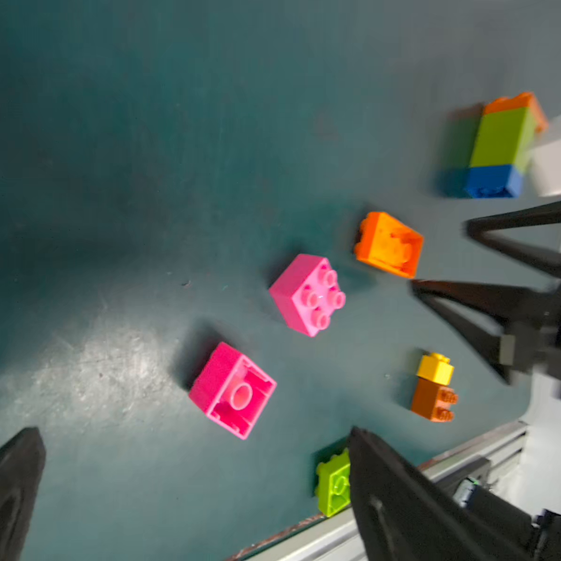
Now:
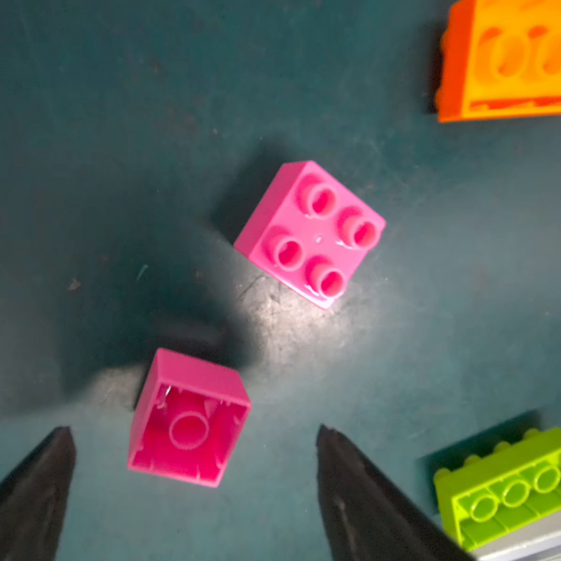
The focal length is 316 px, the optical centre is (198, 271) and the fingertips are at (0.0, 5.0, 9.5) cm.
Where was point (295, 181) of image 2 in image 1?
[318, 265]
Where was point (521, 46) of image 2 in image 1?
[387, 239]
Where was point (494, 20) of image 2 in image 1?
[382, 226]
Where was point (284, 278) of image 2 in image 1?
[304, 313]
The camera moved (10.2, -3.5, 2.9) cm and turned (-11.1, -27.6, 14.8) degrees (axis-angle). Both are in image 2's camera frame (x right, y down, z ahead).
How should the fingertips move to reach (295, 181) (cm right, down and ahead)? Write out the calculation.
Same point in image 1: (318, 265)
Lens distortion: small
Corrected for the turn = (318, 265) rotated by (11.1, 27.6, -14.8) degrees = (544, 115)
Parallax in x = 544 - 295 = 249 px
Pixels from centre = 544 - 198 = 346 px
Depth = (focal length * move right - pixels from centre * move ahead) / parallax = (316 * 10.2 - 346 * 2.9) / 249 = (3223.2 - 1003.4) / 249 = 2219.8 / 249 = 8.9 cm
Right of the camera ~ 2.8 cm
Down from the camera ~ -2.4 cm
From the fingertips = (right, down, depth) - fingertips = (2.8, -2.4, 8.9) - (0.0, 5.0, 9.5) = (2.8, -7.4, -0.6) cm
Between the fingers? no
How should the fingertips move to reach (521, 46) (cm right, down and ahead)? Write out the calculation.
Same point in image 1: (387, 239)
Lens distortion: small
Corrected for the turn = (387, 239) rotated by (11.1, 27.6, -14.8) degrees = (704, 17)
Parallax in x = 704 - 521 = 183 px
Pixels from centre = 704 - 198 = 506 px
Depth = (focal length * move right - pixels from centre * move ahead) / parallax = (316 * 10.2 - 506 * 2.9) / 183 = (3223.2 - 1467.4) / 183 = 1755.8 / 183 = 9.6 cm
Right of the camera ~ 9.9 cm
Down from the camera ~ -6.4 cm
From the fingertips = (right, down, depth) - fingertips = (9.9, -6.4, 9.6) - (0.0, 5.0, 9.5) = (9.9, -11.4, 0.1) cm
Between the fingers? no
